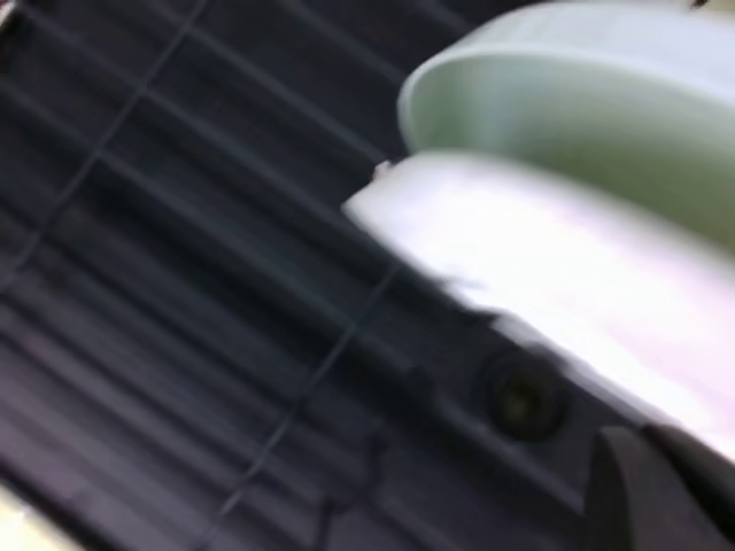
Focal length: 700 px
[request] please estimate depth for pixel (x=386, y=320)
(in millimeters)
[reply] 340
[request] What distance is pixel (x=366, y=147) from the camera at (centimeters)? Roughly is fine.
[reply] 34
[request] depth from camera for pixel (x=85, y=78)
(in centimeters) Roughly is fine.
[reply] 35
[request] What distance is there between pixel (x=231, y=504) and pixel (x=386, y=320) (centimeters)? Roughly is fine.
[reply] 12
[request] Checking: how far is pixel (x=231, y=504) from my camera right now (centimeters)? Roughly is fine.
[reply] 34
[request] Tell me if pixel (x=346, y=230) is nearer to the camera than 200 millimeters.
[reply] no
